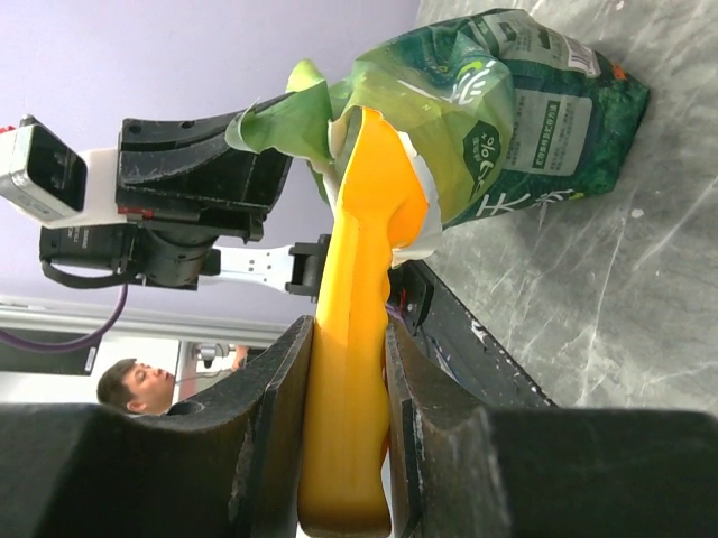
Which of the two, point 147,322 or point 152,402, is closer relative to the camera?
point 147,322

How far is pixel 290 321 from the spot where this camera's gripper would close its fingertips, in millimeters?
800

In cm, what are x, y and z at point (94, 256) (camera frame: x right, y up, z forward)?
(-20.6, 0.8, 33.1)

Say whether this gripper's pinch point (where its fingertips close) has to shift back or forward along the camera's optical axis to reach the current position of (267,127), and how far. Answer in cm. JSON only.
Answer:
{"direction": "forward", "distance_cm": 8.0}

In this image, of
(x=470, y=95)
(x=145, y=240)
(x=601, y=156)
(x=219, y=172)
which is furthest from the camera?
(x=145, y=240)

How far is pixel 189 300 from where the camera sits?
2.853 ft

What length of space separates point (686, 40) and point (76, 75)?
817 mm

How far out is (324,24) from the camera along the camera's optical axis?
74.8 centimetres

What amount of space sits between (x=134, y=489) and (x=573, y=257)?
301mm

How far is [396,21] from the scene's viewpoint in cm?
76.7

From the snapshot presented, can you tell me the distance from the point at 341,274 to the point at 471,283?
308 mm

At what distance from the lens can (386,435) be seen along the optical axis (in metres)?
0.107

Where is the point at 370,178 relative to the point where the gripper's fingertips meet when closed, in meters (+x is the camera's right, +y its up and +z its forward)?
(0.007, 0.053, 0.025)

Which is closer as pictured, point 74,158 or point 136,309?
point 74,158

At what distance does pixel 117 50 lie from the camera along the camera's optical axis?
704mm

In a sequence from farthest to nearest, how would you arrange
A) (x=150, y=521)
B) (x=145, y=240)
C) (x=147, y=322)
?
(x=147, y=322), (x=145, y=240), (x=150, y=521)

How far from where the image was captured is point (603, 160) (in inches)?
10.21

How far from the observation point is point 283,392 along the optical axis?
0.083m

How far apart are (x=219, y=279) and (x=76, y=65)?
44.1 centimetres

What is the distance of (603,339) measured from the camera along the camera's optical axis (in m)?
0.261

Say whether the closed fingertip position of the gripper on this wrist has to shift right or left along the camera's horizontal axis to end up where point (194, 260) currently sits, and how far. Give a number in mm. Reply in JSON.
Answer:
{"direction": "left", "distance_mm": 135}

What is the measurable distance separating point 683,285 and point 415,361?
0.612ft

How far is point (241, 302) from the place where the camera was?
0.891 meters

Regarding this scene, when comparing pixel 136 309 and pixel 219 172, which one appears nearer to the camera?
pixel 219 172

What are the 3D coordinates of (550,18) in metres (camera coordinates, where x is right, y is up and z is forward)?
(0.146, 0.199, 0.349)

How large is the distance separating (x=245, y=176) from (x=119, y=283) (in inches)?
6.27

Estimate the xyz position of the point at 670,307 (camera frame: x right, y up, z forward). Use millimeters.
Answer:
(153, -21, 220)
